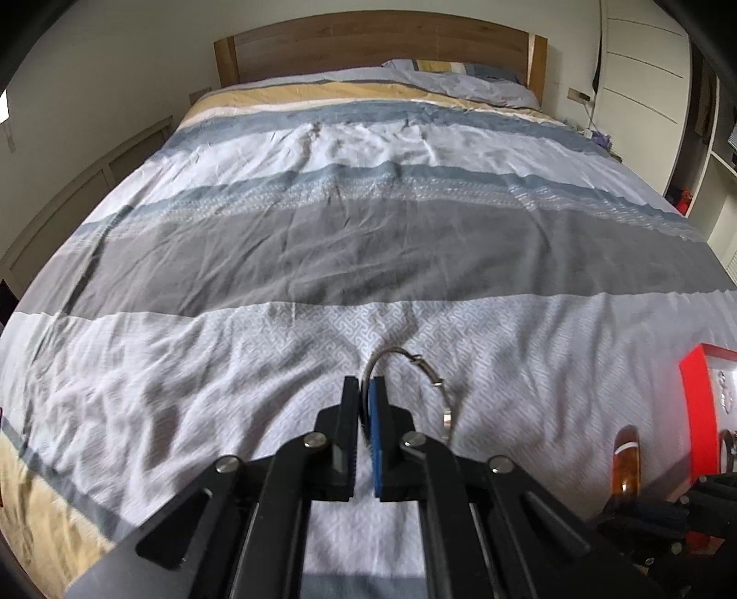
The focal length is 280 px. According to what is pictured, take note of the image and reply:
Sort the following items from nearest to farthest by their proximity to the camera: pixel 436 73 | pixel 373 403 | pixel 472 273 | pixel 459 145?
1. pixel 373 403
2. pixel 472 273
3. pixel 459 145
4. pixel 436 73

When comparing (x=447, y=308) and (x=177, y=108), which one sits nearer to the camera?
(x=447, y=308)

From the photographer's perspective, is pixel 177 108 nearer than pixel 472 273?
No

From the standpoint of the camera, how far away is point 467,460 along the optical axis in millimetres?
74

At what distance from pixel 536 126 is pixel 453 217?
806 millimetres

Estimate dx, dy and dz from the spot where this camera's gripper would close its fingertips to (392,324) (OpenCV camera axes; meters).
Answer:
(0.019, -0.025, 0.063)

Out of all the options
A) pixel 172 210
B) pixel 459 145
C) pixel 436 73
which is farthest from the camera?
pixel 436 73

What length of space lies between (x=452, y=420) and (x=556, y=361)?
9.3 centimetres

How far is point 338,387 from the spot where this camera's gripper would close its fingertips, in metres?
0.039

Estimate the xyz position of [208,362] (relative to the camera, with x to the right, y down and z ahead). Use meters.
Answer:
(-0.111, 0.037, 0.177)

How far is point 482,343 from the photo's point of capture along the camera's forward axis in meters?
0.181

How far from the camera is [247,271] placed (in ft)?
0.770

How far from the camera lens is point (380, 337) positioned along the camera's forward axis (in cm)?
18.7

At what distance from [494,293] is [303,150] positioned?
409 mm

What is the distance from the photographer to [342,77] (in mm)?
902

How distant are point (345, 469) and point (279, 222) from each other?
0.871 ft

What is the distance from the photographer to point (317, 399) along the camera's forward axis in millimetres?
160

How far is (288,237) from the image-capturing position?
262 mm

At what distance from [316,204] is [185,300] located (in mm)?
174

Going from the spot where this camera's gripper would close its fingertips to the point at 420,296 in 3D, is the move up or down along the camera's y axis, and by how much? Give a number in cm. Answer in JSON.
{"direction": "up", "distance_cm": 4.5}

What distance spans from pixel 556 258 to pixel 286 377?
0.269 meters

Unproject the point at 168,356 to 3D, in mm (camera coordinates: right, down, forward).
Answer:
(-151, 36, 178)

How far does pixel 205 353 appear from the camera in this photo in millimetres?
182

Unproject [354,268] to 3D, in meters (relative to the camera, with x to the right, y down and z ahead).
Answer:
(-0.008, -0.034, 0.229)

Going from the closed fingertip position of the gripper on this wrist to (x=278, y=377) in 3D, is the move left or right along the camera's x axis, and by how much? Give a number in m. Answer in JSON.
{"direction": "left", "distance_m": 0.054}

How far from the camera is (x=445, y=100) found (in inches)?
33.68

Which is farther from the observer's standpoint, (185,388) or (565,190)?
(565,190)
